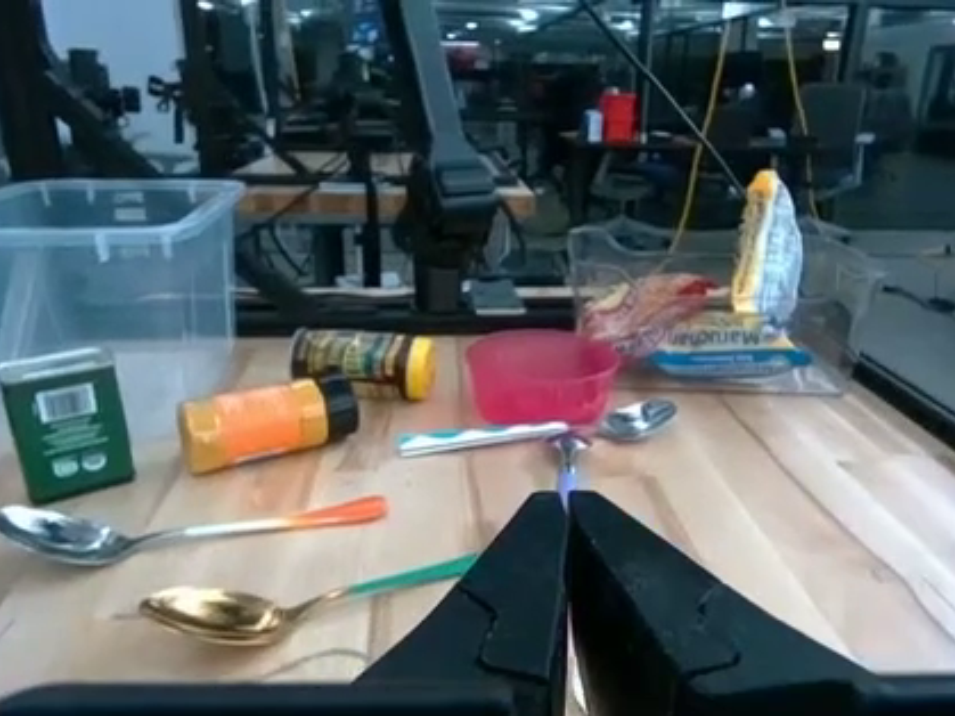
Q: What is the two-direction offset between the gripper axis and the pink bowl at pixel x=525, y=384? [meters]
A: It's 0.004 m to the left and 0.117 m down in the gripper's frame.
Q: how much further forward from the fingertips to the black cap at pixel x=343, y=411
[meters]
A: 0.379 m.
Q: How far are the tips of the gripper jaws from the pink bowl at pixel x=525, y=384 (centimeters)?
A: Something like 42.6 cm.
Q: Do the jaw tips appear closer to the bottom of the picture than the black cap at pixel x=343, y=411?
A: Yes.
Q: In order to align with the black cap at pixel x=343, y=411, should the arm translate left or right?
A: left
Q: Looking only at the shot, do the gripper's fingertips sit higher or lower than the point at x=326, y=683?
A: The gripper's fingertips are higher in the shot.
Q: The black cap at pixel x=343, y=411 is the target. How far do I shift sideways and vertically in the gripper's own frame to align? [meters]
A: In the tool frame, pointing the fingers straight at the black cap at pixel x=343, y=411 calls for a shift of 0.129 m to the left and 0.126 m down.
